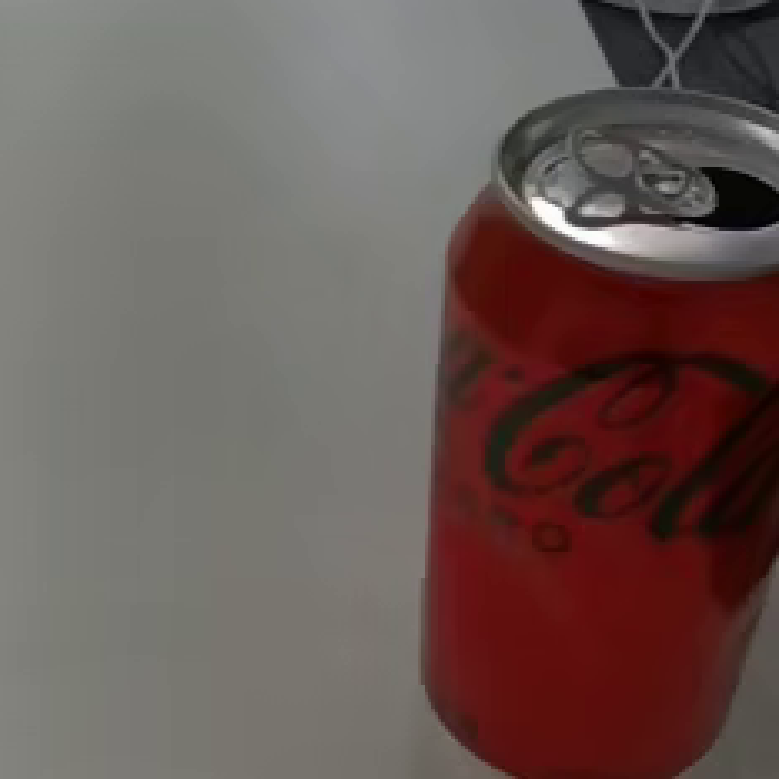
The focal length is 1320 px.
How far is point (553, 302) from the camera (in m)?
0.190
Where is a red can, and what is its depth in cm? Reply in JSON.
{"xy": [640, 352], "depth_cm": 18.7}
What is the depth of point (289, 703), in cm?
28.7
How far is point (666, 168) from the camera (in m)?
0.200
